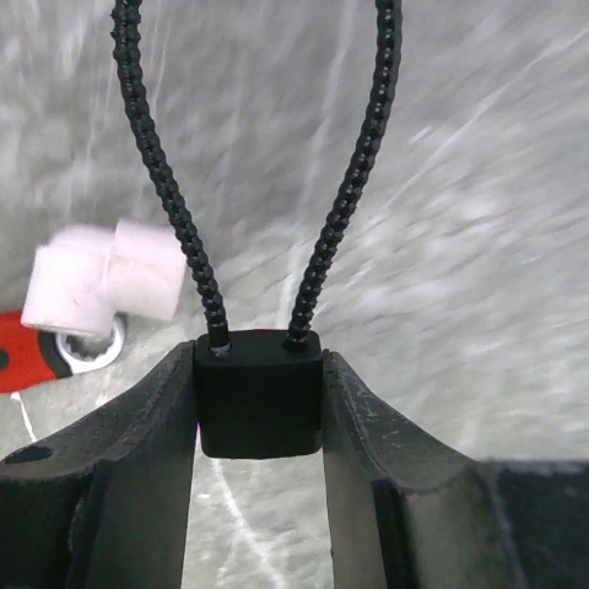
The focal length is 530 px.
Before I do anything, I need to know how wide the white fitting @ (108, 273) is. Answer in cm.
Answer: 5.6 centimeters.
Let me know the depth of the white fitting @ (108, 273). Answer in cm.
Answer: 20.3 centimeters.
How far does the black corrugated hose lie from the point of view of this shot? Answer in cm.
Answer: 12.7 centimeters.
